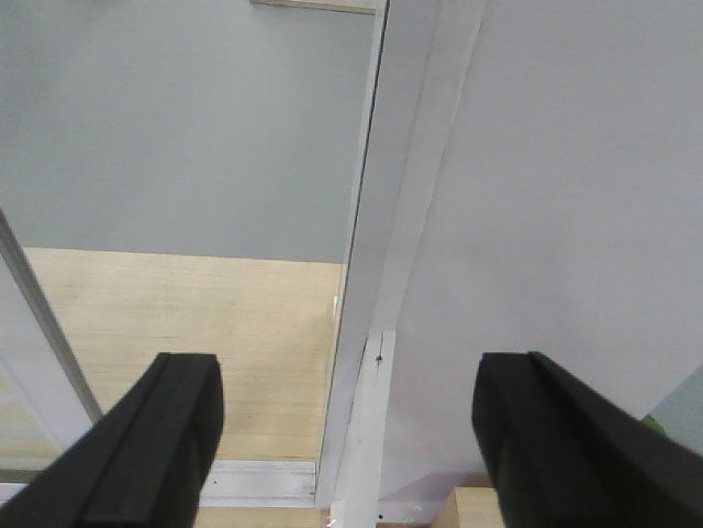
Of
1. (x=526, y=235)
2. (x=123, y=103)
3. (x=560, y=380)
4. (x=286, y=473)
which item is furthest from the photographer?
(x=123, y=103)

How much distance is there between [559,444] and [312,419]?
1.086 meters

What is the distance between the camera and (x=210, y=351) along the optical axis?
1241 mm

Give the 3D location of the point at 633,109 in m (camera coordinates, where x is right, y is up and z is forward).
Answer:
(0.207, 0.100, 0.405)

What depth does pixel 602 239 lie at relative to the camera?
1.662 feet

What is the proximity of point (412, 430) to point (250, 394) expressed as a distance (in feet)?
1.540

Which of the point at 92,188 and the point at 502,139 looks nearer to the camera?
the point at 502,139

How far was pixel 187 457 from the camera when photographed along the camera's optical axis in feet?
0.316

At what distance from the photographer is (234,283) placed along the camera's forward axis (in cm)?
133.9

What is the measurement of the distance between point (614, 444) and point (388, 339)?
52.5 cm

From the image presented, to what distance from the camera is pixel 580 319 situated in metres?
0.598

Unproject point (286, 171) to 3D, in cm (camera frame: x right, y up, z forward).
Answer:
(-19.9, 23.1, 167.7)

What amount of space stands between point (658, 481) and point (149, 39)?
238.2cm

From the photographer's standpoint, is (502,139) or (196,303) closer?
(502,139)

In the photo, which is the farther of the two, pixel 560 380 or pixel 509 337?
pixel 509 337

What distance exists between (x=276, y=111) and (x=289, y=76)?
239 millimetres

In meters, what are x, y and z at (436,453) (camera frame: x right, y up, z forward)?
(0.131, -0.317, 0.840)

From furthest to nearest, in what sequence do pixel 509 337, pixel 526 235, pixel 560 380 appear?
pixel 509 337 > pixel 526 235 > pixel 560 380

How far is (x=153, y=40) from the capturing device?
214.0 cm

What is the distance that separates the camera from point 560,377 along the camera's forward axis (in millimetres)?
109

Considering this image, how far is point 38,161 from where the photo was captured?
1584 millimetres

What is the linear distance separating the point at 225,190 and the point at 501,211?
1216 mm

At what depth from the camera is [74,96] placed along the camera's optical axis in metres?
1.826
